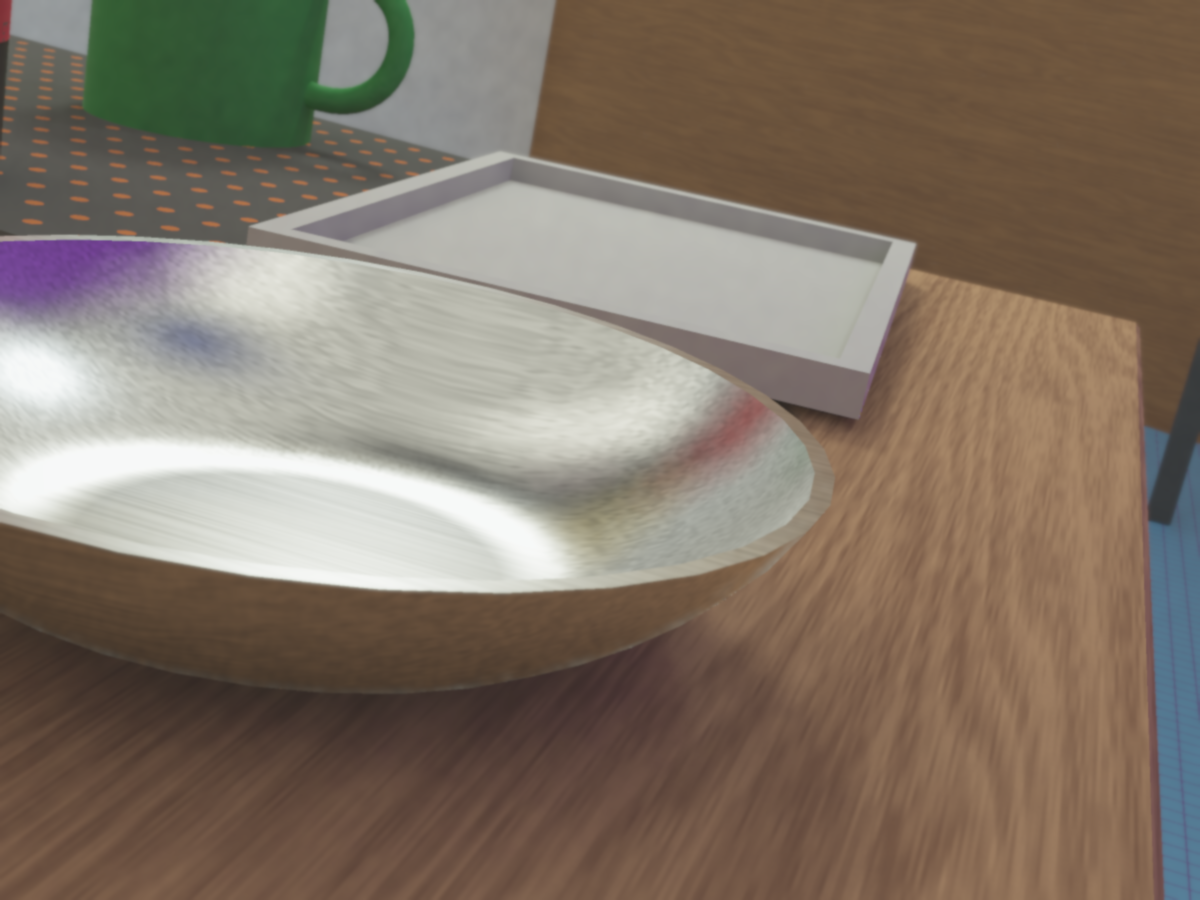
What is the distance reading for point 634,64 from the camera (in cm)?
459.2

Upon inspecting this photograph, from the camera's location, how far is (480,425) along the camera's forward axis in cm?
29.7

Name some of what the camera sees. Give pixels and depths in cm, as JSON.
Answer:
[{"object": "tray", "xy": [638, 265], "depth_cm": 50.2}]

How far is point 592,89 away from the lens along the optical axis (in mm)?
4689

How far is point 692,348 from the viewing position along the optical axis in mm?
394

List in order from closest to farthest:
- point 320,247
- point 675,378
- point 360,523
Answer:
1. point 360,523
2. point 675,378
3. point 320,247

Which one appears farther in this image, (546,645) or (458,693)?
(458,693)

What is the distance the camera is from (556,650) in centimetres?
19.2

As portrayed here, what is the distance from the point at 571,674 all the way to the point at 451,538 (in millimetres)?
40

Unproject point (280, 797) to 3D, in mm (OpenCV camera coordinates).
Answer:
(-37, 40, 190)

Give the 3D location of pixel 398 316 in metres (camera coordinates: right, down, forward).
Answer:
(-0.038, -0.025, 0.309)

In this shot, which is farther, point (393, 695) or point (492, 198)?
point (492, 198)

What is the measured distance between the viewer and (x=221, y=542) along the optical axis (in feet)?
0.810

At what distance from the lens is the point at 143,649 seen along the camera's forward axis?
18.5cm

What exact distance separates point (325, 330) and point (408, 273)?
1.9 cm

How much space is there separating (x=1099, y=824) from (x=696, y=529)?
7.3 centimetres

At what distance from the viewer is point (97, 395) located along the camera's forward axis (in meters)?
0.279

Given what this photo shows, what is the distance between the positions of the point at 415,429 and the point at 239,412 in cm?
3.1
